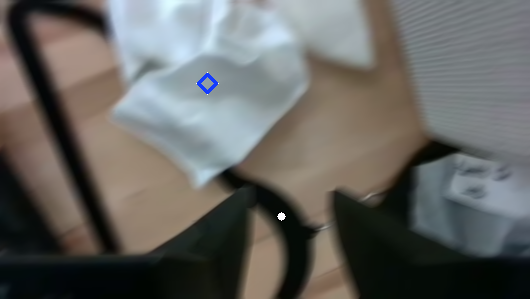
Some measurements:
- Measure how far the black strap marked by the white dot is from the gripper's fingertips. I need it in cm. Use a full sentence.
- The black strap marked by the white dot is located 12.0 cm from the end effector's fingertips.
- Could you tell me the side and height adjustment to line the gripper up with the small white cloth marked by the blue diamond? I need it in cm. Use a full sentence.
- To face the small white cloth marked by the blue diamond head-on, the hand should translate 5.0 cm left and 3.7 cm up.
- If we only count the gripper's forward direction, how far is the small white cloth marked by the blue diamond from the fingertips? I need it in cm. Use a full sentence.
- The small white cloth marked by the blue diamond lies ahead of the gripper tips, along the gripper axis, by 8.7 cm.
